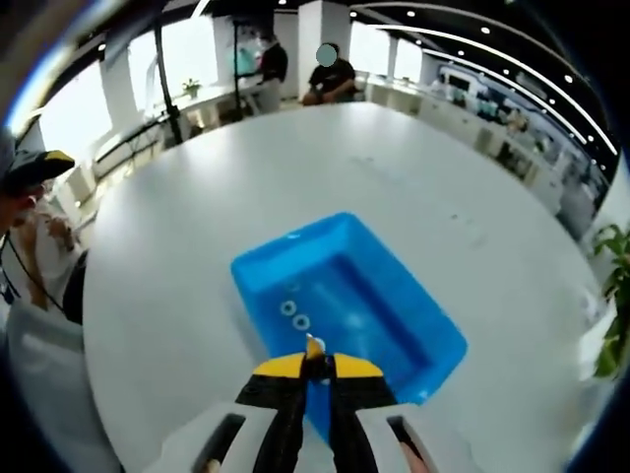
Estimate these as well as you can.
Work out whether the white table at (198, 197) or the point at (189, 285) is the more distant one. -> white table at (198, 197)
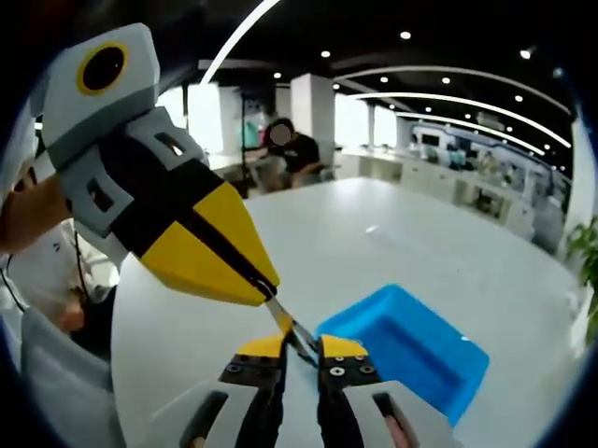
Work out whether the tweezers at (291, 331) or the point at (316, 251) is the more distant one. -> point at (316, 251)
